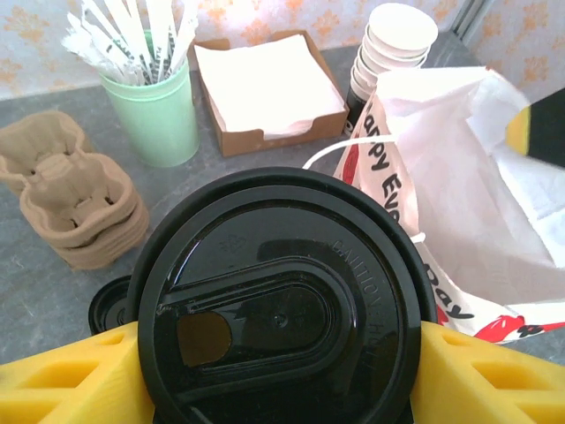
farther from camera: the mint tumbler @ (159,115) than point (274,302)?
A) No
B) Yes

B)

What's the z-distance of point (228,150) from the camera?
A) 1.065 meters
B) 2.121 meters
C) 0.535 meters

C)

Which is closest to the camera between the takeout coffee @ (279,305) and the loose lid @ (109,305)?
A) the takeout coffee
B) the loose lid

A)

